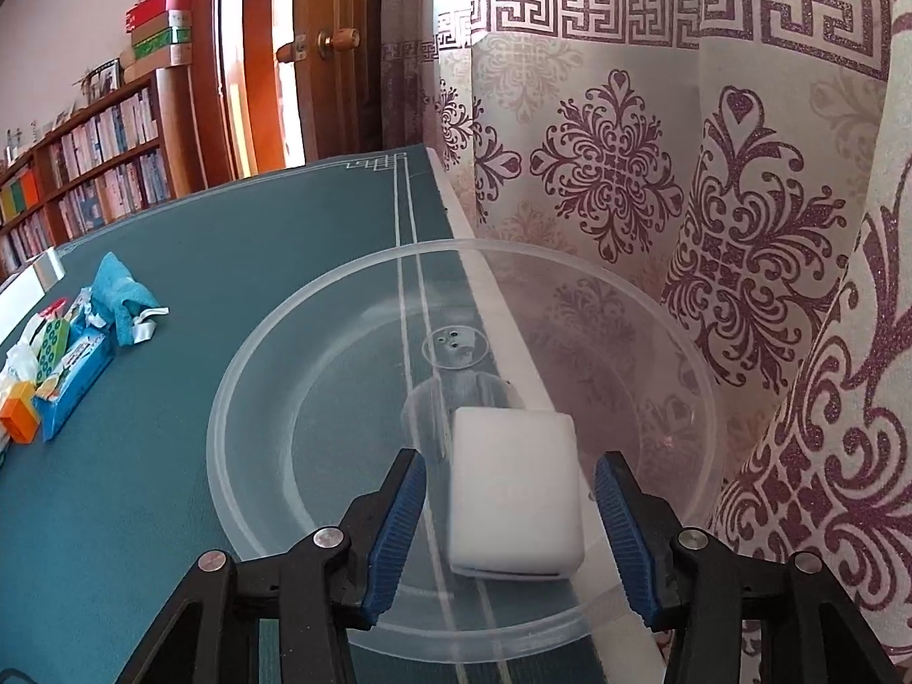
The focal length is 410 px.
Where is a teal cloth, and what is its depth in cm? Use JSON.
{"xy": [238, 243], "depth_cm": 33.6}
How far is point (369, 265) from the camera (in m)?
0.234
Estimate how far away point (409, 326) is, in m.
0.239
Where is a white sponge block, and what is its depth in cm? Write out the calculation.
Location: (516, 478)
Endpoints: (450, 491), (579, 495)
Span in the image = sqrt((579 - 450)^2 + (495 - 491)^2) = 129 px
Physical span: about 4.3 cm
Depth = focal length * physical span / span in the image = 410 * 4.3 / 129 = 13.7 cm
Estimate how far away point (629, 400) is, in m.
0.201
